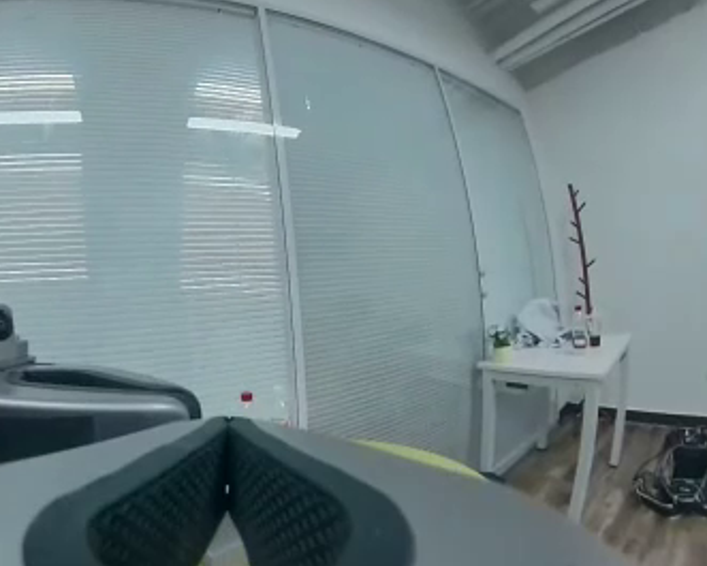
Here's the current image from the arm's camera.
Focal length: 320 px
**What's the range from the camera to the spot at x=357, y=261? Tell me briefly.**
1.27 m, roughly.

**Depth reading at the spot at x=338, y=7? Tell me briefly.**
1.36 m.

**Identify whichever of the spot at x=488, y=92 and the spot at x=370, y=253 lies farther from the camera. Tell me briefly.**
That's the spot at x=488, y=92.

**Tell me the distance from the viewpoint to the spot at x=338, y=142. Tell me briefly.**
It's about 1.26 m away.

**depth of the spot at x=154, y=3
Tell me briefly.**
0.80 m or so.

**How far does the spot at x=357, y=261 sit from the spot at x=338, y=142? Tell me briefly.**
I get 0.49 m.

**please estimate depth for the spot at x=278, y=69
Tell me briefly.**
Roughly 1.11 m from the viewpoint.

